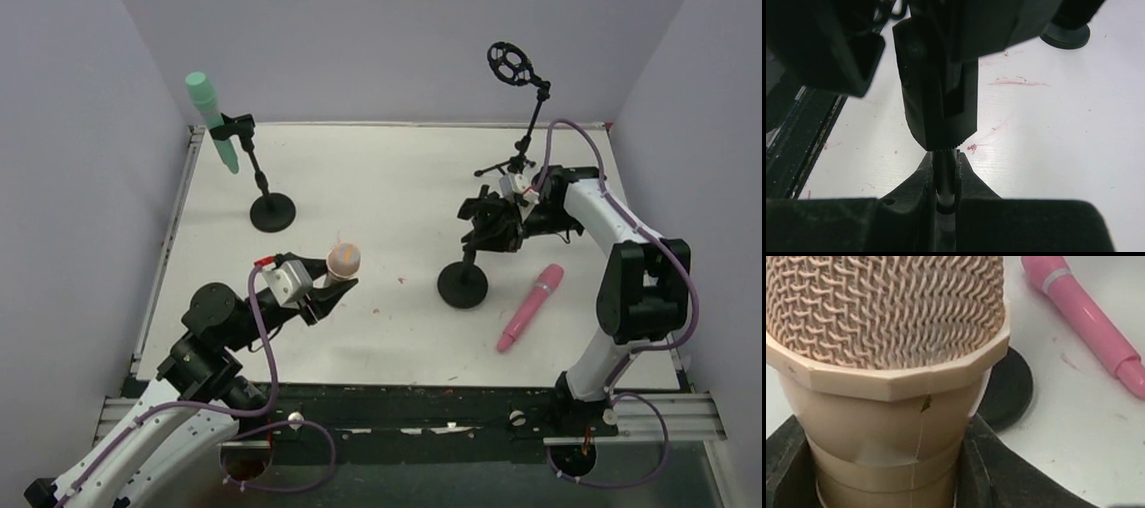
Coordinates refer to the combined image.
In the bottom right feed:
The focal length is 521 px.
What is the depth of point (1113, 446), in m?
0.464
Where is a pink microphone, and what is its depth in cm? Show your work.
Location: (1086, 320)
Edge pixels: (1076, 333), (1102, 310)
Span in pixels = sqrt((1102 - 1076)**2 + (333 - 310)**2) = 35 px
Physical span ~ 3.5 cm
Distance from the camera = focal length * physical span / span in pixels = 521 * 3.5 / 35 = 52.1 cm
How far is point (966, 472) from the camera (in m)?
0.101
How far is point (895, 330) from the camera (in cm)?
8.4
